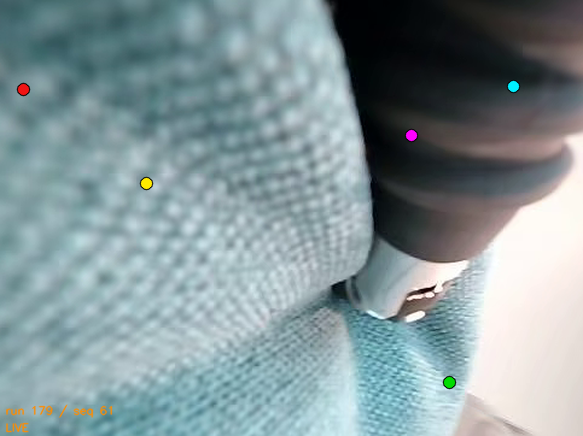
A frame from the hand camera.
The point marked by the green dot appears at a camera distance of 3.8 in.
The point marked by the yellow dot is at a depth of 1.9 in.
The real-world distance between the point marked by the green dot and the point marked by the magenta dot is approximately 2.8 in.
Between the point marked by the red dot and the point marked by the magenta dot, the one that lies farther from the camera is the point marked by the magenta dot.
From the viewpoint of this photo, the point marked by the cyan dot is 2.2 in away.
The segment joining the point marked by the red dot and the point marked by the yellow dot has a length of 0.6 in.
